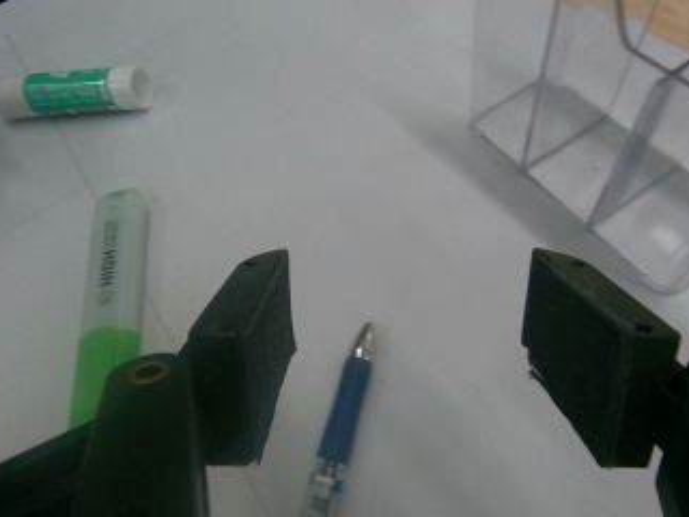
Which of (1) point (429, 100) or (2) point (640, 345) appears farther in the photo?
(1) point (429, 100)

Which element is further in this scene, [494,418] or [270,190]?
[270,190]

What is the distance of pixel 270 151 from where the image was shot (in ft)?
0.848

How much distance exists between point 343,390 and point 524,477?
0.071m

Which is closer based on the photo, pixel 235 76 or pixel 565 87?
pixel 565 87

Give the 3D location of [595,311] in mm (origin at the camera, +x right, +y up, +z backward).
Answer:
(41, -9, -75)

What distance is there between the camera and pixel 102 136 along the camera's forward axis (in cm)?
29.0

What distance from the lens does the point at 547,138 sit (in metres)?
0.190

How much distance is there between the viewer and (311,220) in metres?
0.231

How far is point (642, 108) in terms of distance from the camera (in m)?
0.138

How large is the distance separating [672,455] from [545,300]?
33 millimetres

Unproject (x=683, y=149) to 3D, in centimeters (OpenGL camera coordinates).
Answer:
(10.2, 3.3, -13.5)

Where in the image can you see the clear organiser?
[653,130]

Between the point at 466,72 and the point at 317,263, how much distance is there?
0.469 feet

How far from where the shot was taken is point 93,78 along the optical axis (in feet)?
0.915

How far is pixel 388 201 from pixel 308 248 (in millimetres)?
45

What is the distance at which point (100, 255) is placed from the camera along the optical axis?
22.6 cm

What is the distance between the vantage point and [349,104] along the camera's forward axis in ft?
0.872
